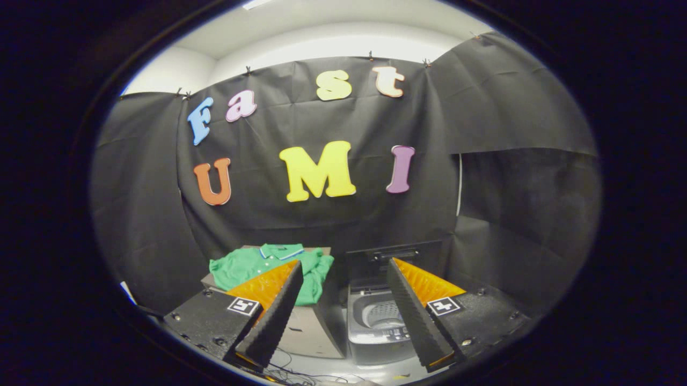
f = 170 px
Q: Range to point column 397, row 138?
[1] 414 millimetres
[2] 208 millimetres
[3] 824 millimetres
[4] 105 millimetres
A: 3
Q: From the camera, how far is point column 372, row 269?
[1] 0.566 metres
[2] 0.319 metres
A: 1
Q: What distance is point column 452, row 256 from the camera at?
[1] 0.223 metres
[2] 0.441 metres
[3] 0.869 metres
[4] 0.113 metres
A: 3
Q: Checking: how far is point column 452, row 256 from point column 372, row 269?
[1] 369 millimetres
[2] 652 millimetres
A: 2
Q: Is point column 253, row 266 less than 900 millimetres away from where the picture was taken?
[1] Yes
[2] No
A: 1
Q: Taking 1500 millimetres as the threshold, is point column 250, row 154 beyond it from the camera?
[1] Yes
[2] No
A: 2
